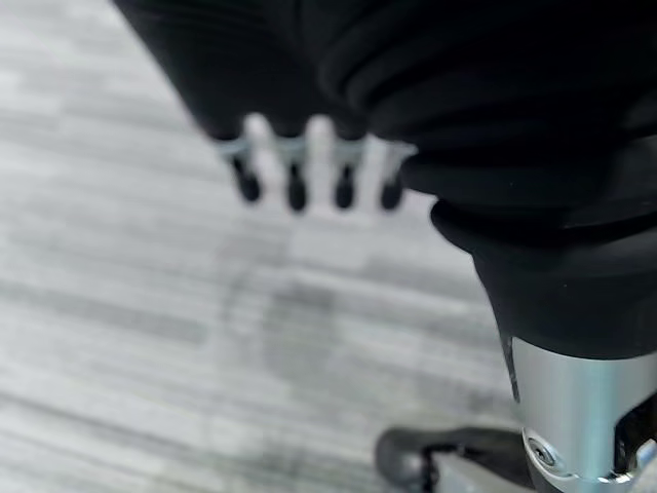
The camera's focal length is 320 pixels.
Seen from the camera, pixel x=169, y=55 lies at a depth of 86mm.
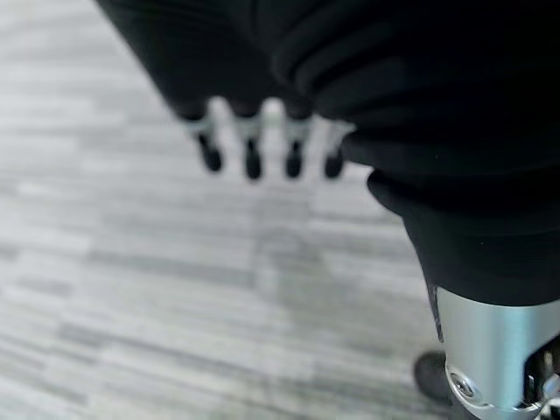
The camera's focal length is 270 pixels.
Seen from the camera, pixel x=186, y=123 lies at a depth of 131mm.
